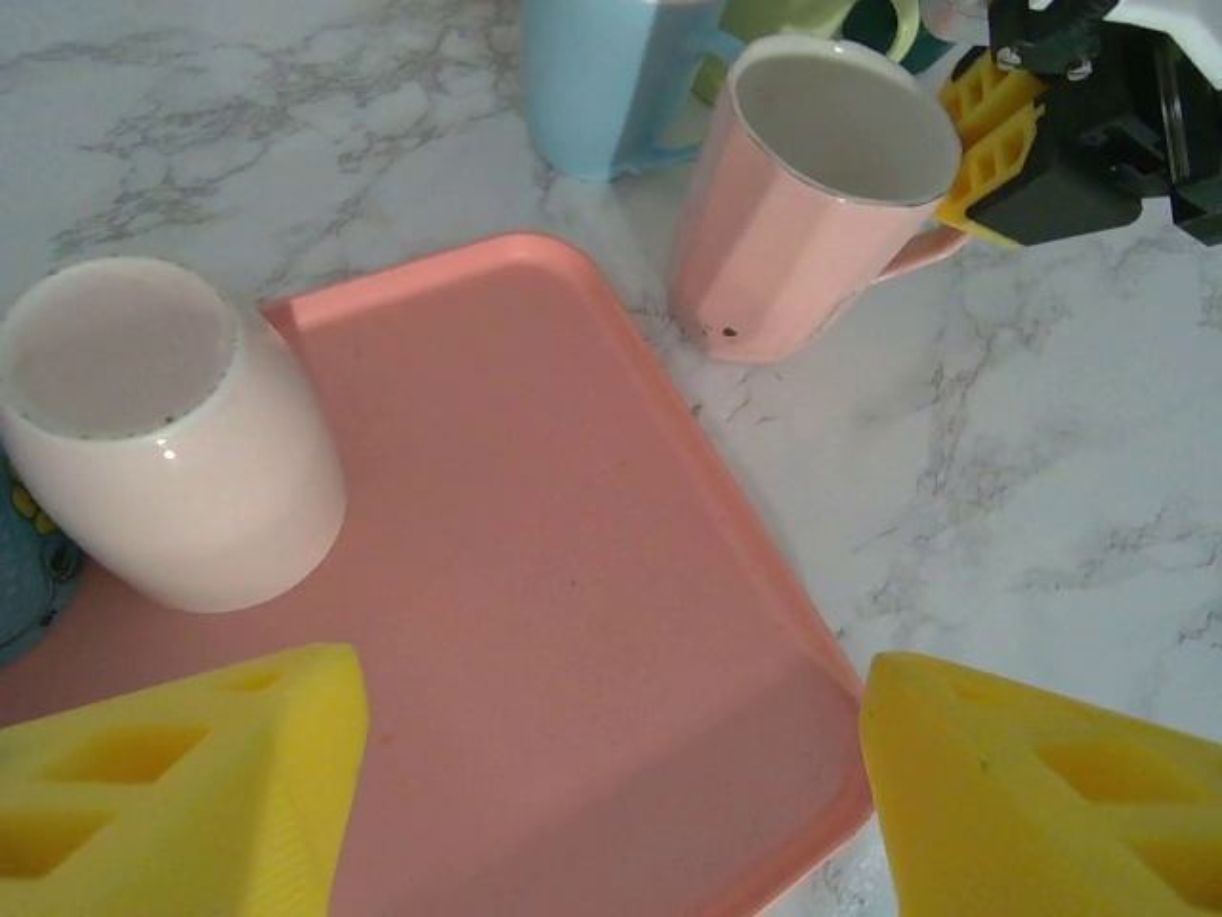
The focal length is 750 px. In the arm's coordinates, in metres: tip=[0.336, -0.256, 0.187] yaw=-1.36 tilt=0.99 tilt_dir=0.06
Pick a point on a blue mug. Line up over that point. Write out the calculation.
Blue mug: at (602, 77)
Going straight down, the gripper lands at: (501, 766)
Error right in the image ≈ 0.015 m
Error up in the image ≈ 0.252 m
Image right, in the arm's axes = (cos(yaw), sin(yaw)) = (cos(-1.36), sin(-1.36)) = (0.209, -0.978)
Image up, in the arm's axes = (-sin(yaw), cos(yaw)) = (0.978, 0.209)
Move = error right * image right + error up * image up = 0.015 * (0.209, -0.978) + 0.252 * (0.978, 0.209) = (0.250, 0.038) m
Target = tip + move = (0.336, -0.256) + (0.250, 0.038) = (0.586, -0.218) m
Length of the move = sqrt(0.250^2 + 0.038^2) = 0.253 m
Lined up already (within 0.02 m)? 0.253 >= 0.02, so no
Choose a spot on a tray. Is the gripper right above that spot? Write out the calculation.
Tray: at (575, 631)
Going straight down, the gripper lands at: (501, 766)
Error right in the image ≈ 0.023 m
Error up in the image ≈ 0.046 m
Image right, in the arm's axes = (cos(yaw), sin(yaw)) = (cos(-1.36), sin(-1.36)) = (0.209, -0.978)
Image up, in the arm's axes = (-sin(yaw), cos(yaw)) = (0.978, 0.209)
Move = error right * image right + error up * image up = 0.023 * (0.209, -0.978) + 0.046 * (0.978, 0.209) = (0.050, -0.013) m
Target = tip + move = (0.336, -0.256) + (0.050, -0.013) = (0.386, -0.269) m
Length of the move = sqrt(0.050^2 + (-0.013)^2) = 0.052 m
Lined up (within 0.02 m)? 0.052 >= 0.02, so no
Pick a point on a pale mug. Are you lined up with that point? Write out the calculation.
Pale mug: at (165, 432)
Going straight down, the gripper lands at: (501, 766)
Error right in the image ≈ -0.088 m
Error up in the image ≈ 0.061 m
Image right, in the arm's axes = (cos(yaw), sin(yaw)) = (cos(-1.36), sin(-1.36)) = (0.209, -0.978)
Image up, in the arm's axes = (-sin(yaw), cos(yaw)) = (0.978, 0.209)
Move = error right * image right + error up * image up = -0.088 * (0.209, -0.978) + 0.061 * (0.978, 0.209) = (0.041, 0.099) m
Target = tip + move = (0.336, -0.256) + (0.041, 0.099) = (0.377, -0.157) m
Length of the move = sqrt(0.041^2 + 0.099^2) = 0.107 m
Lined up (within 0.02 m)? 0.107 >= 0.02, so no
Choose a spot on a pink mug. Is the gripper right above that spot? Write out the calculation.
Pink mug: at (812, 201)
Going straight down, the gripper lands at: (501, 766)
Error right in the image ≈ 0.075 m
Error up in the image ≈ 0.160 m
Image right, in the arm's axes = (cos(yaw), sin(yaw)) = (cos(-1.36), sin(-1.36)) = (0.209, -0.978)
Image up, in the arm's axes = (-sin(yaw), cos(yaw)) = (0.978, 0.209)
Move = error right * image right + error up * image up = 0.075 * (0.209, -0.978) + 0.160 * (0.978, 0.209) = (0.172, -0.040) m
Target = tip + move = (0.336, -0.256) + (0.172, -0.040) = (0.508, -0.296) m
Length of the move = sqrt(0.172^2 + (-0.040)^2) = 0.177 m
Lined up (within 0.02 m)? 0.177 >= 0.02, so no
